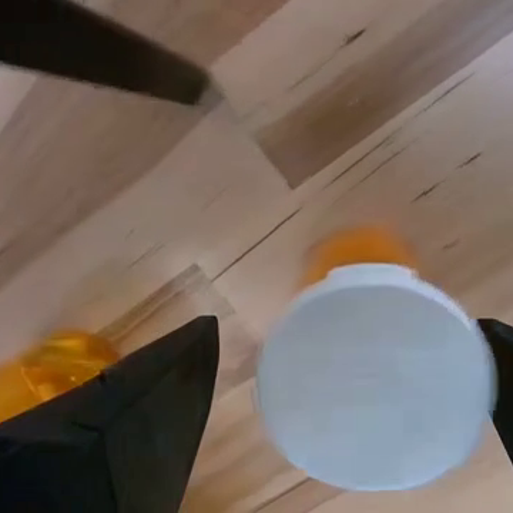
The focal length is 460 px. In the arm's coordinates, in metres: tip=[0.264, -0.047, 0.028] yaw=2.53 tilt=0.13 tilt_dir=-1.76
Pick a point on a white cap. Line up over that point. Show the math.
White cap: at (371, 374)
Going straight down, the gripper lands at: (355, 340)
Gap right in the picture ≈ 0.003 m
Gap up in the picture ≈ 0.001 m
Picture right, in the arm's axes = (cos(yaw), sin(yaw)) = (cos(2.53), sin(2.53)) = (-0.819, 0.574)
Picture up, in the arm's axes = (-sin(yaw), cos(yaw)) = (-0.574, -0.819)
Move = gap right × picture right + gap up × picture up = 0.003 × (-0.819, 0.574) + 0.001 × (-0.574, -0.819) = (-0.003, 0.001) m
Target = tip + move = (0.264, -0.047) + (-0.003, 0.001) = (0.261, -0.046) m
Distance to move = √((-0.003)² + 0.001²) = 0.003 m
Lined up to begin with (within 0.02 m)? 0.003 < 0.02, so yes
